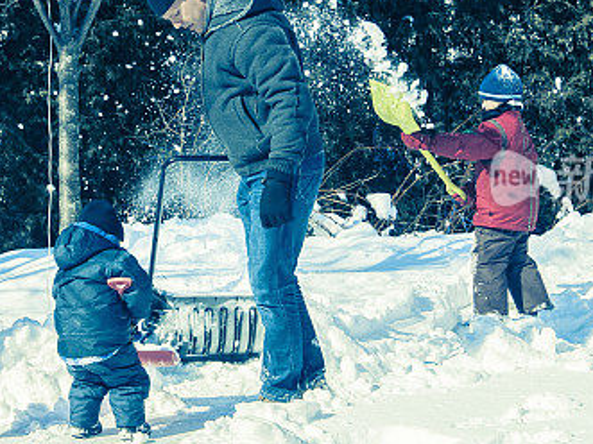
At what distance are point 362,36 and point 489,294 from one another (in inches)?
155

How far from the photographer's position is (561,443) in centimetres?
338

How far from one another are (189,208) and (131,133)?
927mm

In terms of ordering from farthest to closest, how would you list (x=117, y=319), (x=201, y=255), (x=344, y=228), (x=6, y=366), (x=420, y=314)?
(x=344, y=228)
(x=201, y=255)
(x=420, y=314)
(x=6, y=366)
(x=117, y=319)

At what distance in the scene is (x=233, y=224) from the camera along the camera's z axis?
879 centimetres

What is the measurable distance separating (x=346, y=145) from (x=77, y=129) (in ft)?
9.47

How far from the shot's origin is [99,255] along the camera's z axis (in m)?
4.11

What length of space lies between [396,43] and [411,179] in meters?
1.21

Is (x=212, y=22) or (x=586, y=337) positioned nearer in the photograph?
(x=212, y=22)

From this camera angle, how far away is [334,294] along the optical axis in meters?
6.79

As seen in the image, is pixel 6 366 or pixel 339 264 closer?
pixel 6 366

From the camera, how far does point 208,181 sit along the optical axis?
954cm

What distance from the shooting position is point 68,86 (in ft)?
24.5

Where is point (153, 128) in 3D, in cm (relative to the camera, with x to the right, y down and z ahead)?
(-119, -78, 906)

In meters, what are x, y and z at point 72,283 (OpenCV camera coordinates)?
(-0.84, 0.23, 4.10)

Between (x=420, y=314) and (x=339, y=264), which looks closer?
(x=420, y=314)

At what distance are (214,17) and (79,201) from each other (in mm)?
3911

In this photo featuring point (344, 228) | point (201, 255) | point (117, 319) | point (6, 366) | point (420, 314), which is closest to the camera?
point (117, 319)

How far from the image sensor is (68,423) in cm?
428

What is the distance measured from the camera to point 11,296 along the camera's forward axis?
6.79 m

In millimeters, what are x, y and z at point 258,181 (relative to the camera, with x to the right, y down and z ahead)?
(-146, -155, 4227)

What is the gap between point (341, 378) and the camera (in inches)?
179

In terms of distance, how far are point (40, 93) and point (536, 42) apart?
4.45 metres
